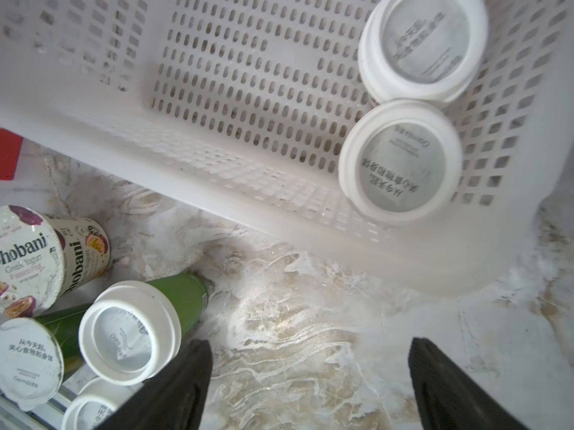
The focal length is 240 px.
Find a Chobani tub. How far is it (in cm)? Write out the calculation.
Position in the image: (40, 254)
Edges: (41, 214), (41, 314)
Size in the image = 314 − 214 = 100 px
Real size ≈ 8.1 cm
Depth = focal length × real size / size in the image = 240 × 8.1 / 100 = 19.4 cm
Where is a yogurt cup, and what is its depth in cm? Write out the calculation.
Position in the image: (33, 348)
Edges: (34, 318), (50, 398)
Size in the image = √((50 − 34)² + (398 − 318)²) = 82 px
Real size ≈ 6.3 cm
Depth = focal length × real size / size in the image = 240 × 6.3 / 82 = 18.4 cm
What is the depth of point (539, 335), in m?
0.22
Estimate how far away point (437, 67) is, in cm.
13.8
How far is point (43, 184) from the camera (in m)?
0.27
